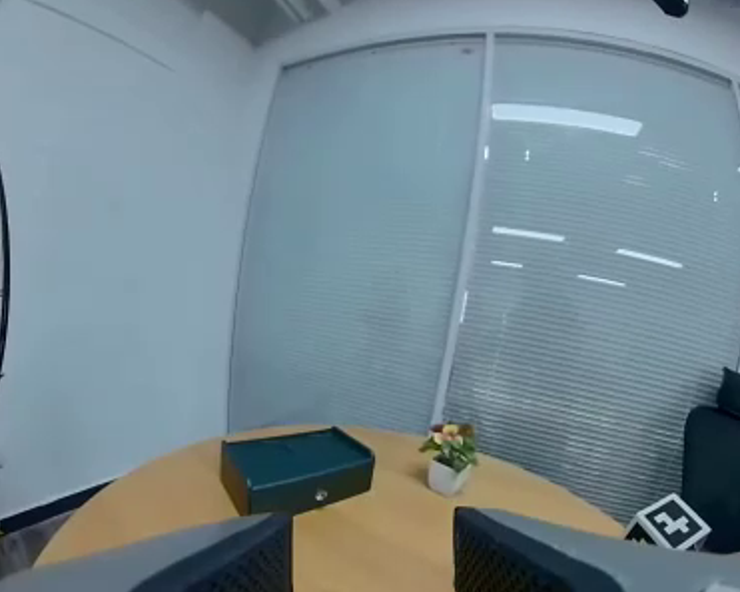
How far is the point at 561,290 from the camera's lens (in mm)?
951

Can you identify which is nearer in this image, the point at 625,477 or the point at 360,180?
the point at 625,477

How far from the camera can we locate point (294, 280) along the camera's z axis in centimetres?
137.5

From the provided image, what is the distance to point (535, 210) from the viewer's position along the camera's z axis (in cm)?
101.2

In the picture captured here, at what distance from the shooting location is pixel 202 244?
143.9cm

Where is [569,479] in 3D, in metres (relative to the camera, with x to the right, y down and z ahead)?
(0.738, 0.641, 0.838)

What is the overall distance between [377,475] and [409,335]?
63.8 cm

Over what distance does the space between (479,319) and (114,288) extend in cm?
149.6

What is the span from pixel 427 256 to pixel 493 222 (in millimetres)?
272

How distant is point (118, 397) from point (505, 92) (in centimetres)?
209.0

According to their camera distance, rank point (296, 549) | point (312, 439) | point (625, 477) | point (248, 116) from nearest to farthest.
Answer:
point (296, 549)
point (312, 439)
point (625, 477)
point (248, 116)

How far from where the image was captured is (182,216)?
1356 mm

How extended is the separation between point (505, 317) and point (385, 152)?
83.3 cm

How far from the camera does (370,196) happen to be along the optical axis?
4.156 feet

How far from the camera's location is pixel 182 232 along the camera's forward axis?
1.36m

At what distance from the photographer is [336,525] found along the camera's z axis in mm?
385

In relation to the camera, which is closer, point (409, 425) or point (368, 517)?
point (368, 517)

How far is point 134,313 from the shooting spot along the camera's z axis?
3.831 ft

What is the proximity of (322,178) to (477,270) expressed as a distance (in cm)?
80.5

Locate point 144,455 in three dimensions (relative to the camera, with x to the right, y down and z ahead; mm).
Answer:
(-1132, 734, 1150)

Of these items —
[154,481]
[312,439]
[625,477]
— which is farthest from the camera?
[625,477]

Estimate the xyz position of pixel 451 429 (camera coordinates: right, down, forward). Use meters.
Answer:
(0.166, 0.266, 0.551)
